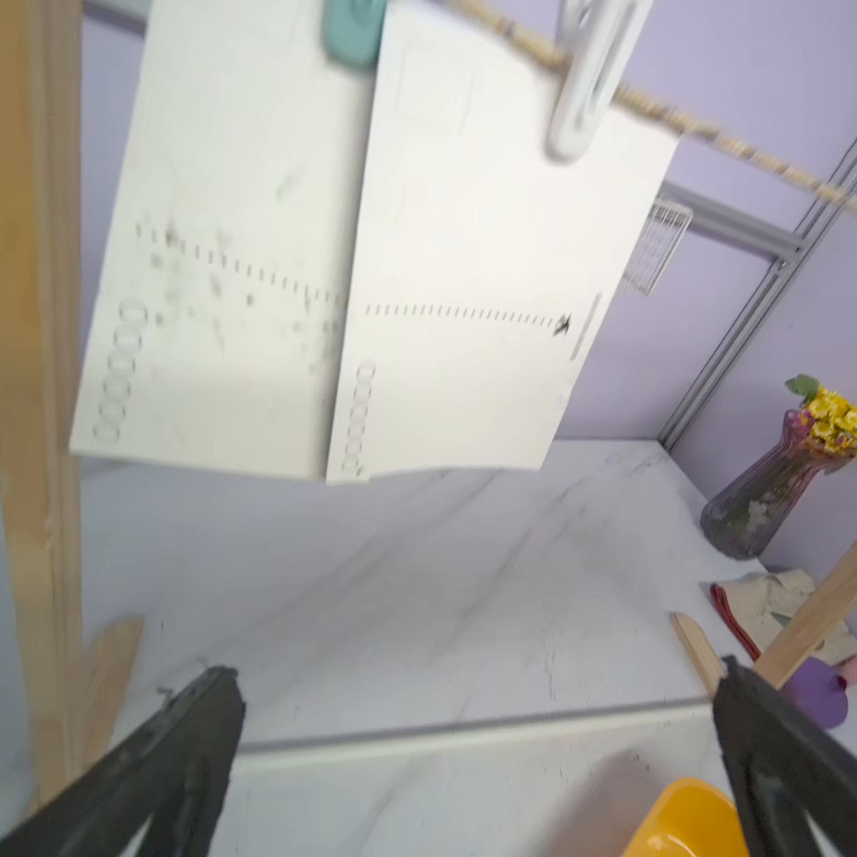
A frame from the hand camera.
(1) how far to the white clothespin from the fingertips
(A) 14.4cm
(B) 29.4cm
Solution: A
